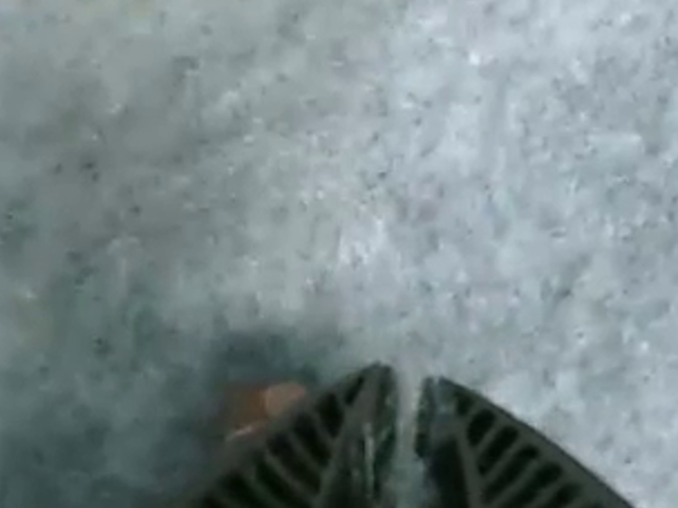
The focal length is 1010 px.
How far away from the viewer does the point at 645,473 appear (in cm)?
14.8

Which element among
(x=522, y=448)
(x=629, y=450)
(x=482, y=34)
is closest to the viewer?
(x=522, y=448)

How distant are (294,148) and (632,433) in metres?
0.07

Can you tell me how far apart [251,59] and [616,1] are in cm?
6.6

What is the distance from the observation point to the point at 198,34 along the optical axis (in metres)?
0.19

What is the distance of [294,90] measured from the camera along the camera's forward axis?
18.0 cm

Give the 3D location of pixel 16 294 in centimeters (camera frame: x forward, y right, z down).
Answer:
(18.6, -5.6, 0.7)

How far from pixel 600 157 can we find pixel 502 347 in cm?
3.5

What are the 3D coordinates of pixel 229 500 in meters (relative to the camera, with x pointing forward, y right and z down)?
(0.104, -0.011, 0.024)

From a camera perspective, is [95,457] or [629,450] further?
[95,457]

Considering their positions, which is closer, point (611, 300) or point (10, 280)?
point (611, 300)

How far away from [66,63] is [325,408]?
104mm

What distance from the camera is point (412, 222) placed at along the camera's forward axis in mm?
168

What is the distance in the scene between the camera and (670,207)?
156 millimetres

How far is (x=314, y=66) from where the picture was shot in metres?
0.18

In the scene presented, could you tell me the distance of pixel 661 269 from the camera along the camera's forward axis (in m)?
0.15

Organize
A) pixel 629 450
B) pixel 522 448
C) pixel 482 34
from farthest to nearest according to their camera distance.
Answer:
pixel 482 34 → pixel 629 450 → pixel 522 448

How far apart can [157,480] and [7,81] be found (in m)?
0.08

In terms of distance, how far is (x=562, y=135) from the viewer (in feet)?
0.54

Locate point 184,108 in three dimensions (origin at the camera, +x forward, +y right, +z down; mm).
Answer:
(186, -27, -26)

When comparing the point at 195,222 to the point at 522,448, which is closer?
the point at 522,448

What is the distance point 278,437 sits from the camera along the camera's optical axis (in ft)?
0.37

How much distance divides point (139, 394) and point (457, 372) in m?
0.05
